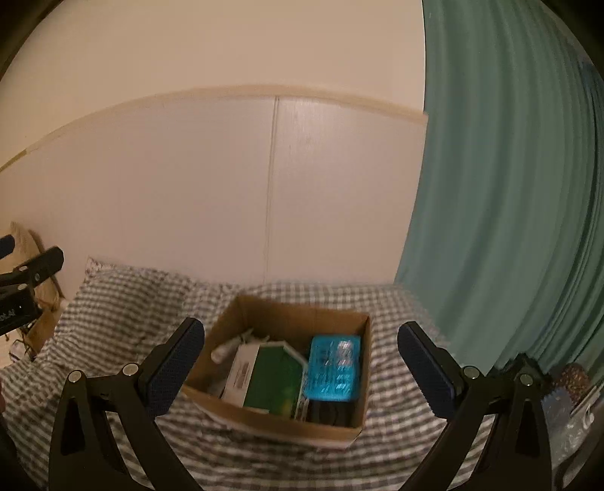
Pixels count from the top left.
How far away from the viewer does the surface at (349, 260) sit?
53.7 centimeters
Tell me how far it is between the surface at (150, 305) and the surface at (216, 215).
23.6 centimeters
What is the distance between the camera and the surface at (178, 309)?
41.5 centimeters
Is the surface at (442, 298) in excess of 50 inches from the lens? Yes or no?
No
